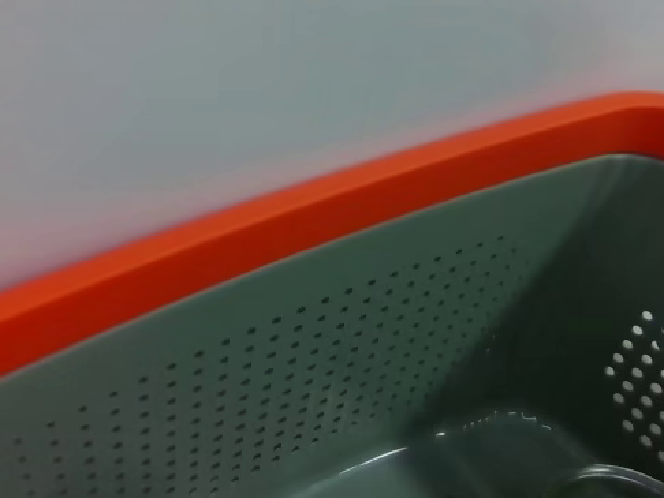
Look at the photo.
depth from camera for pixel (26, 309)
Give it in centimeters. Round it.
22 cm
hey which is further back, pixel (571, 53) or pixel (234, 280)
pixel (571, 53)
How far into the scene is pixel (253, 456), counting from the camera? Give it in centimeters. Round it.
36 cm
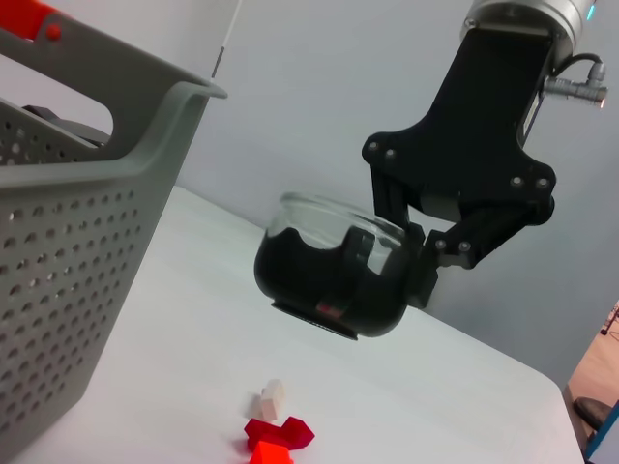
depth from camera for pixel (331, 167)
Give it in centimeters. Round it.
82 cm
hey which is further back, pixel (42, 38) or pixel (86, 327)
pixel (42, 38)
How far into the scene is pixel (382, 148), counting from the camera? Give it in centimeters. Round it.
28 cm
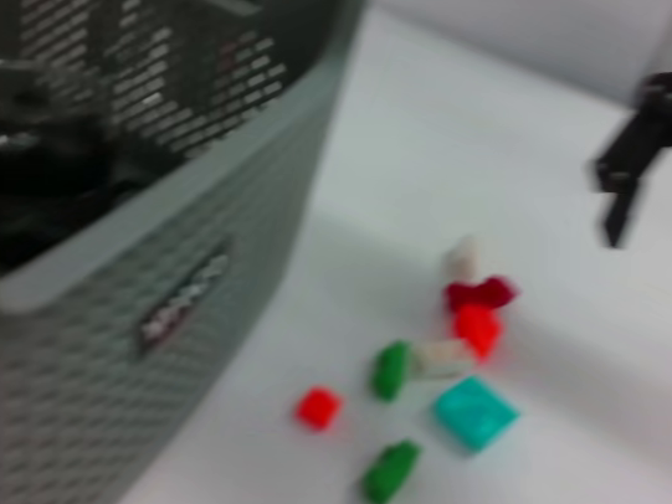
depth from camera for pixel (239, 220)
Give it in centimeters. Round it.
28 cm
hey which is further back, pixel (302, 0) or pixel (449, 139)
pixel (449, 139)
How far into the scene is pixel (227, 200), counting from the camera? Give it in centimeters. Round it.
26 cm
